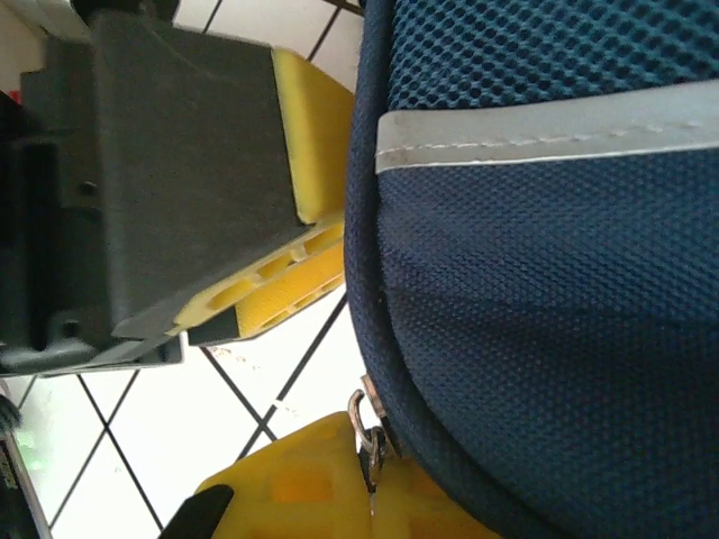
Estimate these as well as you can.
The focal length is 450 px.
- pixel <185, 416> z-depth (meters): 0.257
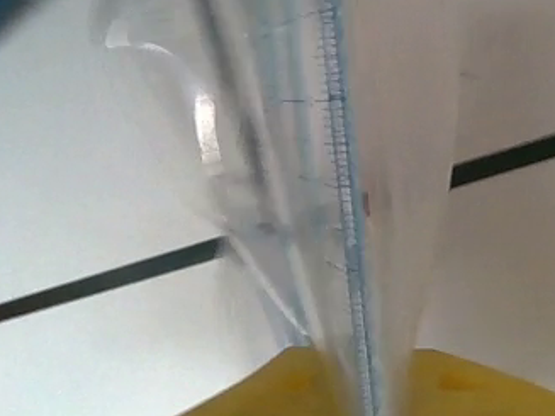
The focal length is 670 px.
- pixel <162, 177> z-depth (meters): 0.137
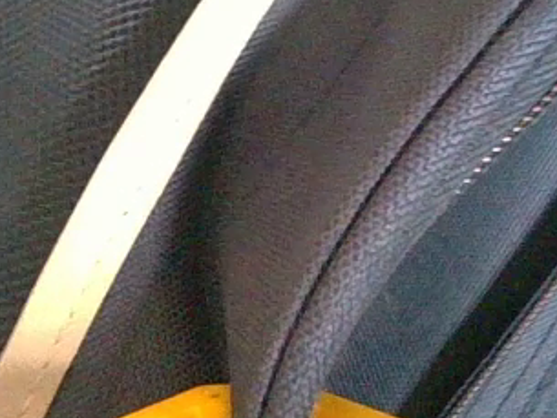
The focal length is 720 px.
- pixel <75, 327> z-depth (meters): 0.101
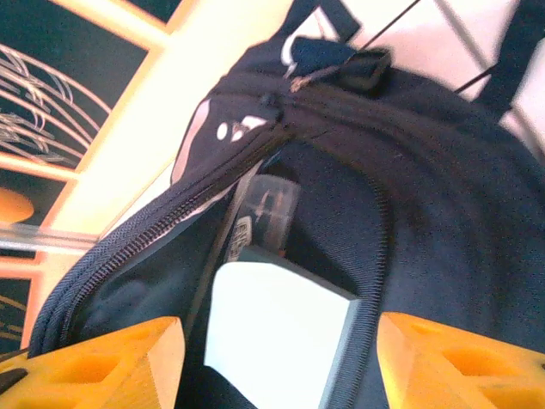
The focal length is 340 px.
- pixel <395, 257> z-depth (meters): 0.153
